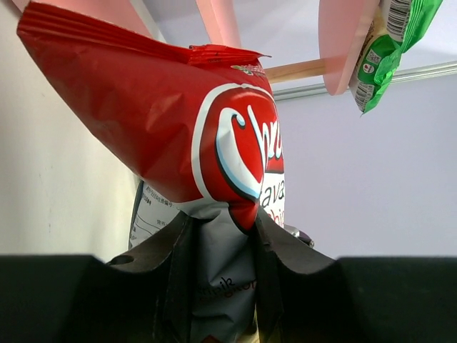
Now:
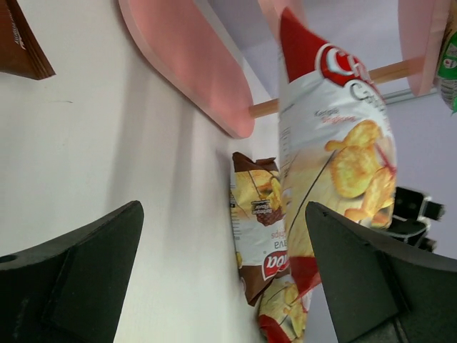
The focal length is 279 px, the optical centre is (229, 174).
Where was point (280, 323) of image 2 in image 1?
hidden
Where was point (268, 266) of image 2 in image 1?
hidden
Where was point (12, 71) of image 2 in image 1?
out of view
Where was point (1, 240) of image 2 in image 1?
out of view
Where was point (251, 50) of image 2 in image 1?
[168, 23]
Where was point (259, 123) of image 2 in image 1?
hidden
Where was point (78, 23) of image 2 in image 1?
out of view
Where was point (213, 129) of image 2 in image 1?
hidden
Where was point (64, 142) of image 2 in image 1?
out of view
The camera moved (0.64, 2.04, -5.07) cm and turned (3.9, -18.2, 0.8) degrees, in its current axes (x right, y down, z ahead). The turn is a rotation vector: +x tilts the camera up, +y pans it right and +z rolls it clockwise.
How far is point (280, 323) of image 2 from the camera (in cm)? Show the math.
Same point in image 1: hidden, so can't triangulate
Estimated depth ≈ 55.8 cm
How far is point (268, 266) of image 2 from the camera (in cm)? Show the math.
Same point in image 1: hidden, so can't triangulate
Estimated depth ≈ 51.9 cm
